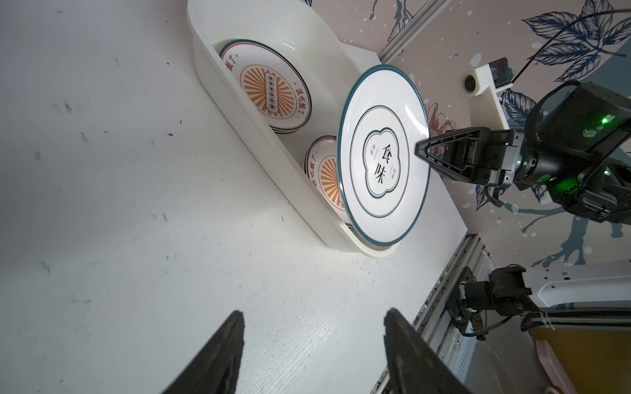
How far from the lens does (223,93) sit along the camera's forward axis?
314 millimetres

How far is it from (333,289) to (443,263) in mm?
396

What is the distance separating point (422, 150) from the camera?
29.0 cm

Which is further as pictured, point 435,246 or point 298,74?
point 435,246

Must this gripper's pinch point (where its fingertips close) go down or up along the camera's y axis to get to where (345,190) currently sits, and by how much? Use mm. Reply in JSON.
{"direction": "up", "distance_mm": 52}

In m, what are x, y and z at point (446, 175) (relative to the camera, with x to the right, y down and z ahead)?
(0.182, -0.022, 0.305)

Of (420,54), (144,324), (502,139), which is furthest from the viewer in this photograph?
(420,54)

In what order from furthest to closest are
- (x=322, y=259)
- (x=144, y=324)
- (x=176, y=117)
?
(x=322, y=259)
(x=176, y=117)
(x=144, y=324)

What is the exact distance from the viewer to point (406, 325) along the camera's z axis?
82 mm

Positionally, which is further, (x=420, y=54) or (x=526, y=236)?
(x=420, y=54)

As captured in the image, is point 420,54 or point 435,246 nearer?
point 435,246

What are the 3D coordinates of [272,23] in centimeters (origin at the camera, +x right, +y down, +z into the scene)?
(-8.2, -31.8, 44.5)

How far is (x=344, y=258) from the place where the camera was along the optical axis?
0.406 m

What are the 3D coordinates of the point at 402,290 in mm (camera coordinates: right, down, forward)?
(186, 193, 467)

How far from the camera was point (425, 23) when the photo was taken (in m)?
0.769

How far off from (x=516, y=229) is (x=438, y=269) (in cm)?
37.8

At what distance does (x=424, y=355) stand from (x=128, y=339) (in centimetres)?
27.0

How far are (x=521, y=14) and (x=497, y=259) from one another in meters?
0.709

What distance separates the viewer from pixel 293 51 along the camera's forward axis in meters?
0.510

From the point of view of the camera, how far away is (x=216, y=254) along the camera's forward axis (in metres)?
0.285

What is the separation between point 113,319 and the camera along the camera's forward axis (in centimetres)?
21.1

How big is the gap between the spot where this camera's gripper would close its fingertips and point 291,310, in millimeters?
248

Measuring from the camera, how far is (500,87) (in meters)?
0.278

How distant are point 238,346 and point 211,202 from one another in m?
0.248

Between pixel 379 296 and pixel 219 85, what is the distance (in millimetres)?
429

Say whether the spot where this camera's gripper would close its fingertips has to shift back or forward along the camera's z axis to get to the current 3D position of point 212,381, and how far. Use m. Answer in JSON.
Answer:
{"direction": "back", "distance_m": 0.029}

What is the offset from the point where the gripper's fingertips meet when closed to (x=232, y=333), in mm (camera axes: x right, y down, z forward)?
(-28, -4, -15)
